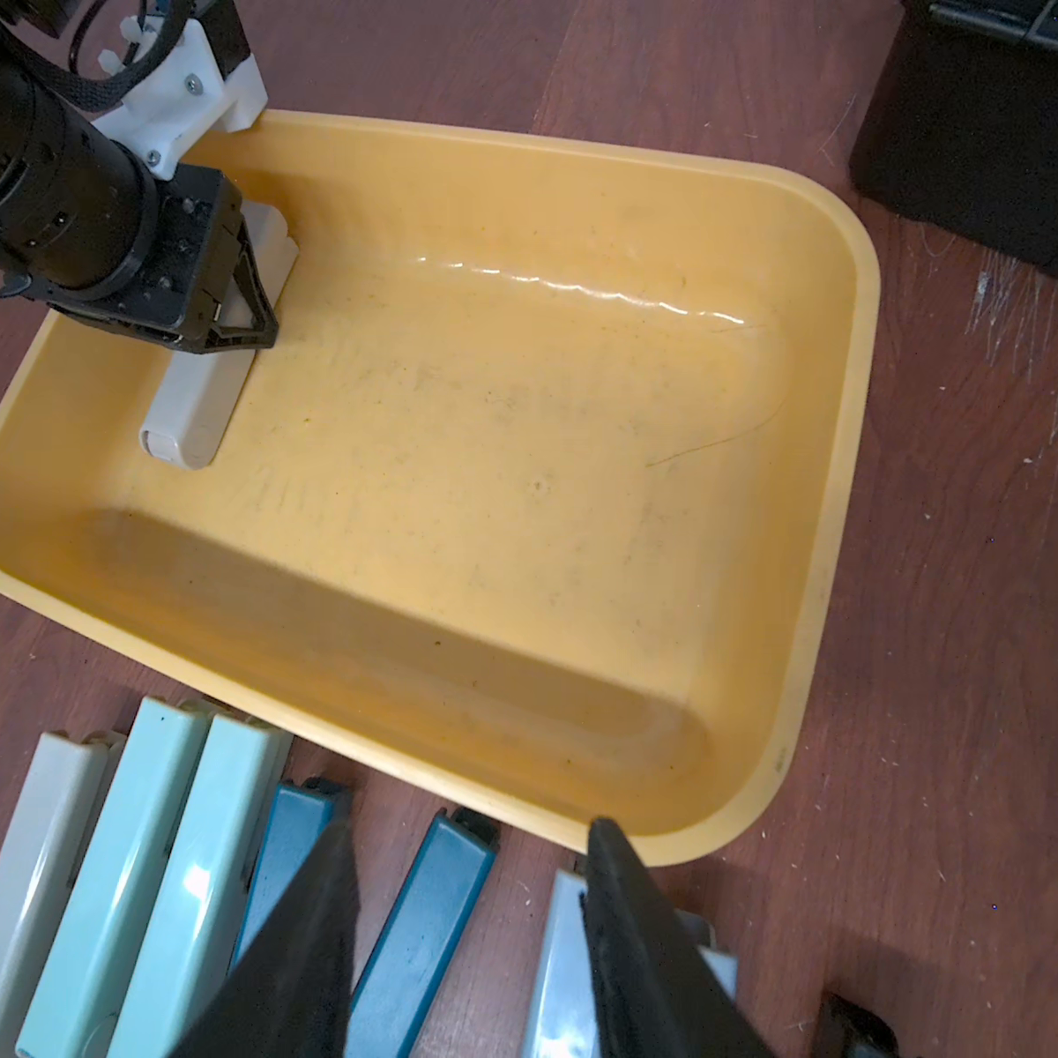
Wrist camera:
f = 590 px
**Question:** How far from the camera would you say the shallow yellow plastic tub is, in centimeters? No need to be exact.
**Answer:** 28 centimetres

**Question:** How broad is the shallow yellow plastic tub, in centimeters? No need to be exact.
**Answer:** 25 centimetres

